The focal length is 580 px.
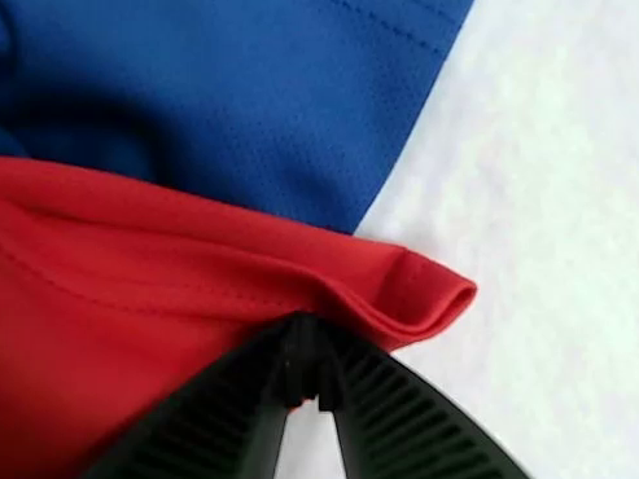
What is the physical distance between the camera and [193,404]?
0.333 feet

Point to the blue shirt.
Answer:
(192,55)

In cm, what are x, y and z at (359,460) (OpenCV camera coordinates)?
(0.6, 3.4, 8.9)

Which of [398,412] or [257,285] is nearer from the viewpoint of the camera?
[398,412]

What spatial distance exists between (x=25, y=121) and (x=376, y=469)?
0.307ft

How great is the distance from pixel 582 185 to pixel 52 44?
4.78 inches

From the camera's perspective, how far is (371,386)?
105mm

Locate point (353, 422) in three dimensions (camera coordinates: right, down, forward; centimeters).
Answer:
(0.6, 3.0, 9.7)

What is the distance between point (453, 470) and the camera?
0.09 meters

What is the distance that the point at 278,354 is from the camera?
4.60 inches

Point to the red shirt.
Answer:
(88, 313)

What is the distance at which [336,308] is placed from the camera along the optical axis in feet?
0.43

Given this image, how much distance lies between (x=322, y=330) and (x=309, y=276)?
0.01 m

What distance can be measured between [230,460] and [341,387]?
0.02m

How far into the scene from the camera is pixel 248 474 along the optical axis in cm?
9.0

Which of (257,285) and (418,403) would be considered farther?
(257,285)

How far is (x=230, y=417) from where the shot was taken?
3.91 inches

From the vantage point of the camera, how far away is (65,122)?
11.9 centimetres
